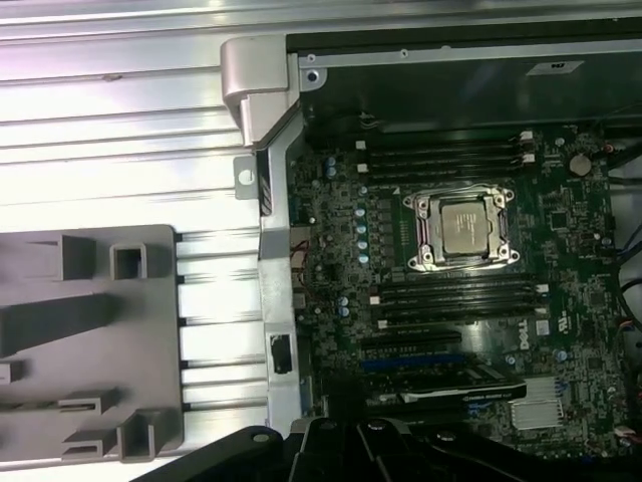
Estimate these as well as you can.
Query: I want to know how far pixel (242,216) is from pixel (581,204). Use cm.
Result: about 31.6 cm
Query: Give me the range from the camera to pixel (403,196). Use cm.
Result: about 36.1 cm
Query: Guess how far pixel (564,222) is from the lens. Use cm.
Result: about 36.3 cm
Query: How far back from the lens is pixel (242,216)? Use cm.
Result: about 37.6 cm
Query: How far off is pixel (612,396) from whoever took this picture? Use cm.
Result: about 35.9 cm
